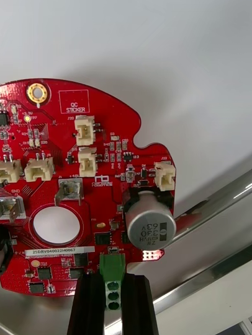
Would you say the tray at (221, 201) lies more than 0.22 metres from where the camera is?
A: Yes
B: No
B
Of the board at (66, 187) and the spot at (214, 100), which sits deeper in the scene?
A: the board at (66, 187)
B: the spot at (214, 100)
B
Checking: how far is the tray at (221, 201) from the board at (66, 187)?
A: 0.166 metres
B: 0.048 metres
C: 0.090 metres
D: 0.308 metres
C
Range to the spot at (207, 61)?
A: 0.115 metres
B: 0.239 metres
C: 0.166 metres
A
